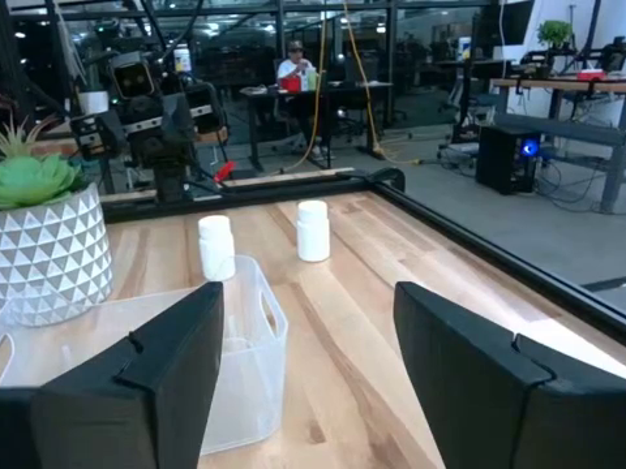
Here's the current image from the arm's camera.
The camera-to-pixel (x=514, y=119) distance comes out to 3455 millimetres.
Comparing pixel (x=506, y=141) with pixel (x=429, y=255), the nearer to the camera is pixel (x=429, y=255).
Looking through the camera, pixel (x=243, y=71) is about 3841 millimetres away.
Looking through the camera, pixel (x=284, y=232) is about 633 millimetres away.
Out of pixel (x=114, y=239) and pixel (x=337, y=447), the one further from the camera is pixel (x=114, y=239).
